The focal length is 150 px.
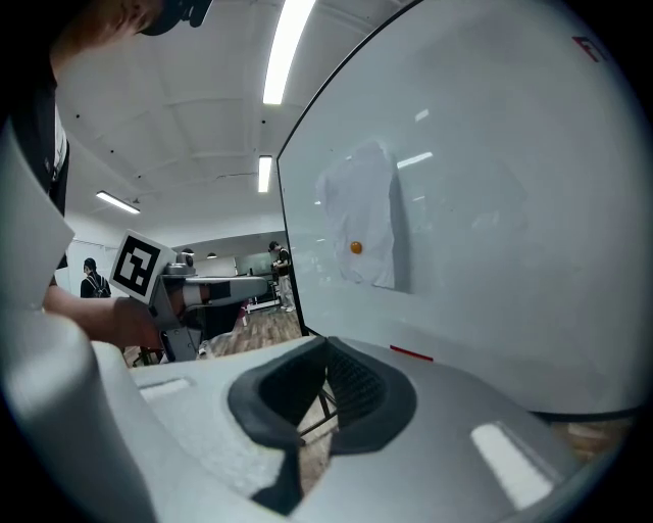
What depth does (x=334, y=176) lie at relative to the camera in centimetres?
35.8

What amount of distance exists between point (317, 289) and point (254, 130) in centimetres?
343.1

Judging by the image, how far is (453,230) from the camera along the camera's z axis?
199 mm

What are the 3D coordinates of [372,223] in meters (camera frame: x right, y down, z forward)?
(0.097, -0.079, 0.315)

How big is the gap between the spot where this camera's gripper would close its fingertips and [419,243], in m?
0.24

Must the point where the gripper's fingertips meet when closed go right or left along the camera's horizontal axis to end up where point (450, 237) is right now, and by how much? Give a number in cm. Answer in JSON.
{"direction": "right", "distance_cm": 20.1}

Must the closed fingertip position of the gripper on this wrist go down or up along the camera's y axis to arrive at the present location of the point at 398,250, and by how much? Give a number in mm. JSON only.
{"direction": "up", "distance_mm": 72}

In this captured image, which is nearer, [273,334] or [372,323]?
[372,323]

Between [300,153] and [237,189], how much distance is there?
4.30 m

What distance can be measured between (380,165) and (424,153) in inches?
3.46

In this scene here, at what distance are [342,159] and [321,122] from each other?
0.20 meters

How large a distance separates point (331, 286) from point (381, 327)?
207 mm

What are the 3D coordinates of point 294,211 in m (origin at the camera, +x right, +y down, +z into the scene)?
(-0.143, -0.211, 0.645)

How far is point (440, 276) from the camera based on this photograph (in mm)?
225

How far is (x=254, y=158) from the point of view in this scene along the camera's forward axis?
309.3 centimetres

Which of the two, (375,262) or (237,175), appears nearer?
(375,262)

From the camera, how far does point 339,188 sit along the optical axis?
1.198ft

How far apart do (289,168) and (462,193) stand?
2.207 ft

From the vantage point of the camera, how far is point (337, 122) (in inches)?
13.93

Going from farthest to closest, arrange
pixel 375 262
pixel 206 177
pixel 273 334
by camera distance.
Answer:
1. pixel 206 177
2. pixel 273 334
3. pixel 375 262

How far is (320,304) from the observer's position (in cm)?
57.7

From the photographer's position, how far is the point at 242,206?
388.2 cm

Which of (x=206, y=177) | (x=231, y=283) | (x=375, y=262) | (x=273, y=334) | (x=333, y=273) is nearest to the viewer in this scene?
(x=231, y=283)

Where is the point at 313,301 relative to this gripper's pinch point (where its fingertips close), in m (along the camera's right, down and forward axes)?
(-0.049, 0.118, 0.516)

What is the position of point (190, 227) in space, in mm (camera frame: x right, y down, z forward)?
(-3879, -942, 3468)

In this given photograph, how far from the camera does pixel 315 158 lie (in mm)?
461

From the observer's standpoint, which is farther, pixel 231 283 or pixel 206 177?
pixel 206 177
